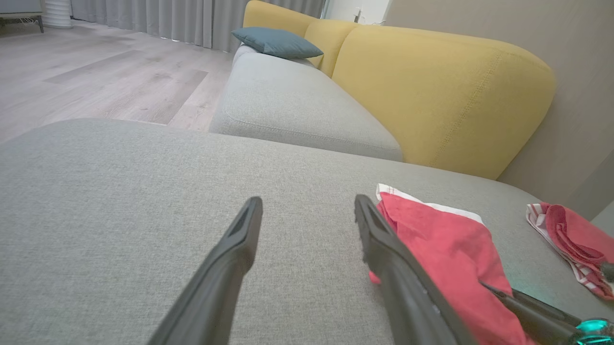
The blue pillow located at [276, 41] and the garment located at [441, 239]: which is further from the camera? The blue pillow
Estimate the camera's range to point [210, 182]. Use mm. 276 mm
How far does the camera sit from point [75, 199] (mm)? 212 mm
For the log: distance between point [516, 176] and the garment located at [441, 239] (mm)? 737 mm
Could you estimate how far point [513, 63] is from the camera (mm)? 554 mm
I want to know how far point [516, 176] is from the camera. Use mm. 734 mm
Along the viewing direction, how far away is point [399, 296] (mm)? 65 mm
